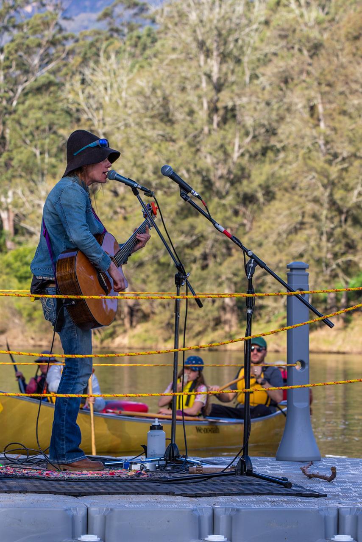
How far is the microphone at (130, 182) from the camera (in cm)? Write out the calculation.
Edges: (107, 173), (153, 197)
Physical size parallel to the image plane ≈ 31.6 cm
Apparent size = √((153 − 107)² + (197 − 173)²) = 52 px
Focal length ≈ 1760 px
Distance = focal length × physical size / apparent size = 1760 × 31.6 / 52 = 1069.5 cm
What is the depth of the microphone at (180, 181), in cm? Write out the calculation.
Edges: (164, 165), (200, 200)
Physical size parallel to the image plane ≈ 30.4 cm
Apparent size = √((200 − 164)² + (200 − 165)²) = 50 px
Distance = focal length × physical size / apparent size = 1760 × 30.4 / 50 = 1070.1 cm
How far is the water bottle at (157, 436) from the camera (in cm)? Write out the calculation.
Edges: (156, 418), (156, 458)
Physical size parallel to the image plane ≈ 25.9 cm
Apparent size = 458 − 418 = 40 px
Distance = focal length × physical size / apparent size = 1760 × 25.9 / 40 = 1139.6 cm
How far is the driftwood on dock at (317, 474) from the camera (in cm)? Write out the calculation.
Edges: (300, 468), (336, 475)
Physical size parallel to the image plane ≈ 21.5 cm
Apparent size = √((336 − 300)² + (475 − 468)²) = 37 px
Distance = focal length × physical size / apparent size = 1760 × 21.5 / 37 = 1022.7 cm
